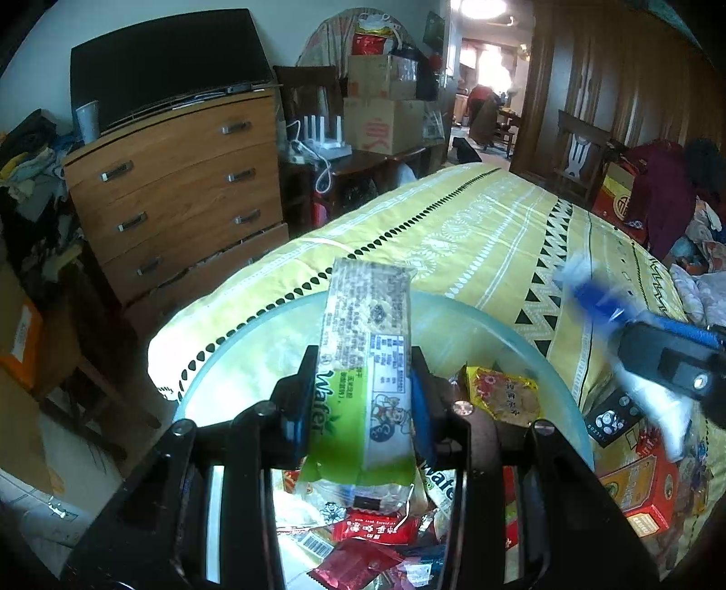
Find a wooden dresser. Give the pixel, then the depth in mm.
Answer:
(182,191), 715 mm

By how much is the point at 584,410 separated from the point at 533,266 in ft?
1.126

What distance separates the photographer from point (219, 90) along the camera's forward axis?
69.5 cm

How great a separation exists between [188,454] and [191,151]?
909 millimetres

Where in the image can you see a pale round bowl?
(522, 336)

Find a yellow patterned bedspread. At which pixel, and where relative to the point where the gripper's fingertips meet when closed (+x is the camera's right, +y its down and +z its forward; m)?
(477, 236), offset (0.270, -0.155, 0.456)

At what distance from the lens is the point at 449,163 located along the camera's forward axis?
8.687 feet

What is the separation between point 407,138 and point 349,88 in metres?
0.446

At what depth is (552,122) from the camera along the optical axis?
1.279 m

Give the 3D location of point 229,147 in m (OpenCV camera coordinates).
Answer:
(-0.430, -0.471, 0.769)

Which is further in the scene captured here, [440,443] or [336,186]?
[336,186]

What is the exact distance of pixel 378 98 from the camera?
1218 millimetres

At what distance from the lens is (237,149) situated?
795mm

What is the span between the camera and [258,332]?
22.4cm

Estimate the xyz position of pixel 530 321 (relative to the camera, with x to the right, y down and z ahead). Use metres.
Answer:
(0.299, 0.056, 0.418)

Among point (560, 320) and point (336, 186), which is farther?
point (336, 186)

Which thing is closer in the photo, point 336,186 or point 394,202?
point 394,202

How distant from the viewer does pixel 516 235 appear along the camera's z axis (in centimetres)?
62.1

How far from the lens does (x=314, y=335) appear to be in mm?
255

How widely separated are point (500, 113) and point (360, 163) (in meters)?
3.447
